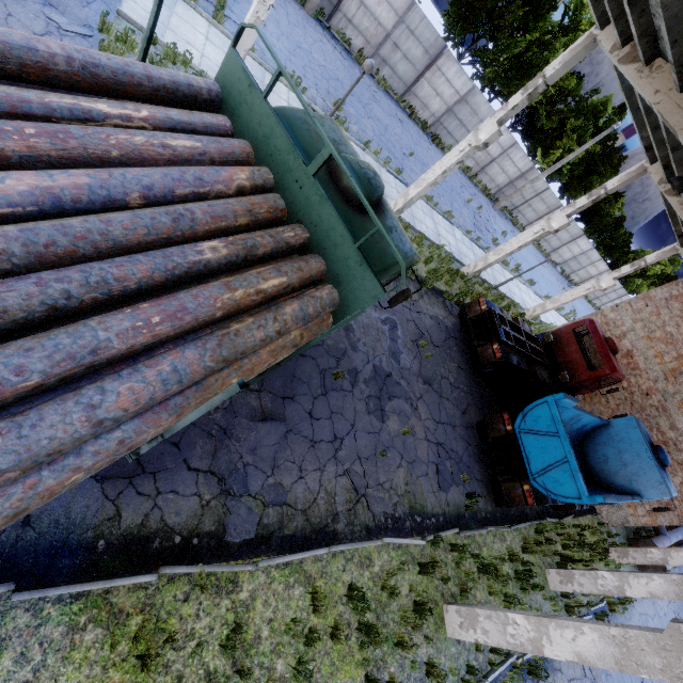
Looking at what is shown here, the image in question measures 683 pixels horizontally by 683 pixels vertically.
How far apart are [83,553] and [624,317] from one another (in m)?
23.3

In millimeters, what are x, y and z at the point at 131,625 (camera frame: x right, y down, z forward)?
(-2699, 3660, 4395)

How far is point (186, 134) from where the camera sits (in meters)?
3.32

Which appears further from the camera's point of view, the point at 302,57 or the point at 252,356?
the point at 302,57

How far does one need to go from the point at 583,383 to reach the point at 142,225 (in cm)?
1842

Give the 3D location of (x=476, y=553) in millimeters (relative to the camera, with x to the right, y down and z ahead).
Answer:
(3647, 5723, 9227)

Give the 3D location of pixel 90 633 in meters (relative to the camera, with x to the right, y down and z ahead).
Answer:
(-3.04, 3.53, 4.13)

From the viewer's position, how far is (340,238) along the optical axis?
3973 millimetres

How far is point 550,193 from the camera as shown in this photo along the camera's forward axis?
96.7 feet

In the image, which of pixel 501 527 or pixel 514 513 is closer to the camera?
pixel 501 527

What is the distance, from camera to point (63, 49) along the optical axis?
278cm

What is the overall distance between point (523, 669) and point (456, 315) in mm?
11335

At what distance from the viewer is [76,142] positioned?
254 cm

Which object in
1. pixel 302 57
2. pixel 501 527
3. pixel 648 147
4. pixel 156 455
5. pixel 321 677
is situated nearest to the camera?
pixel 156 455

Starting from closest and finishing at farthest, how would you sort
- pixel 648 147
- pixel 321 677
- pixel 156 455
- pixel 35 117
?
pixel 35 117, pixel 156 455, pixel 321 677, pixel 648 147

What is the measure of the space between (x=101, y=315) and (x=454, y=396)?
1149 cm

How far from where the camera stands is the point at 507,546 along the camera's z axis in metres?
10.5

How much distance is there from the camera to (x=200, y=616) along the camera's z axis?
4898 millimetres

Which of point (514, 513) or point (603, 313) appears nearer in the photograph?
point (514, 513)

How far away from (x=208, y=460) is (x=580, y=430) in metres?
13.5

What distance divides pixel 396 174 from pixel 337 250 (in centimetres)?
1446

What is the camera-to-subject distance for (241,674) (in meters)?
4.76

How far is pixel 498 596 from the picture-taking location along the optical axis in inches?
353
